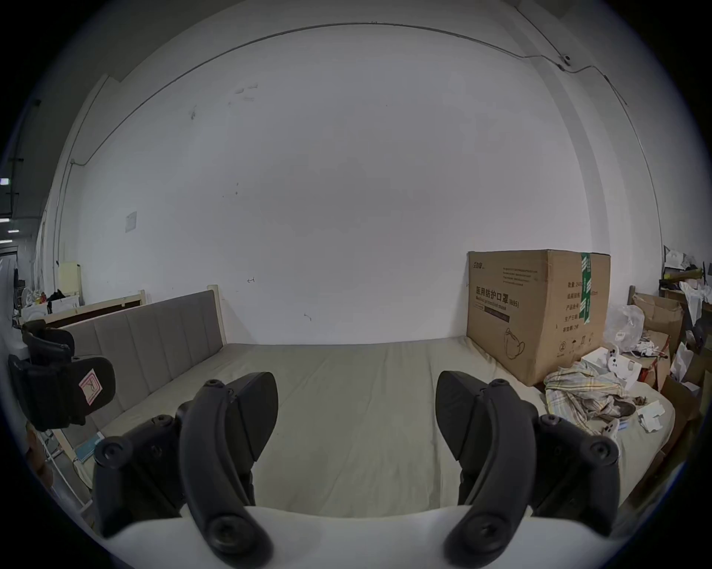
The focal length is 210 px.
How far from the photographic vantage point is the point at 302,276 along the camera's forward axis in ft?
3.666

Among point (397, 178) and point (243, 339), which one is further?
point (243, 339)

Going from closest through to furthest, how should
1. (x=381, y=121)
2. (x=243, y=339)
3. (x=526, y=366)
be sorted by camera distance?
1. (x=526, y=366)
2. (x=381, y=121)
3. (x=243, y=339)

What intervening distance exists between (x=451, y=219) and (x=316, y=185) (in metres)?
0.767

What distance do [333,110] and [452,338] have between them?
5.053 feet

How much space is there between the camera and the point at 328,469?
1.167 feet

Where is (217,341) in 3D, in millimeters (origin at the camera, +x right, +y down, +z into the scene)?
(-828, 338, 1059)

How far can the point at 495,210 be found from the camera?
104.7 centimetres

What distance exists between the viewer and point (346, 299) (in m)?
1.128

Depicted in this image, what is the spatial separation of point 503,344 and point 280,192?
1.360 meters

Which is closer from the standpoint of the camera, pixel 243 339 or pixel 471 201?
pixel 471 201

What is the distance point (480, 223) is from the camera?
106.3 cm

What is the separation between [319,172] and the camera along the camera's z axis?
104.7 cm

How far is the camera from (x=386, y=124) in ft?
3.278

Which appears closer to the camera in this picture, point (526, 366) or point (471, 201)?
point (526, 366)

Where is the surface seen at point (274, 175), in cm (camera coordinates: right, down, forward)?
(-46.8, -63.3, 105.1)

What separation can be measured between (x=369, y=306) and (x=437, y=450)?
80.9 cm

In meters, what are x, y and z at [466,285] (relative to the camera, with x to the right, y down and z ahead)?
(0.638, 0.005, 1.111)

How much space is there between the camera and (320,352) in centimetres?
104.3

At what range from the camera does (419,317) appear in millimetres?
1134

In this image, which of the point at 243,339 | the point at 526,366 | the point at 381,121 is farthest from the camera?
the point at 243,339

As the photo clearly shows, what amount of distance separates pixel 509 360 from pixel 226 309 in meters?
1.523

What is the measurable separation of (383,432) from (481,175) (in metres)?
1.381
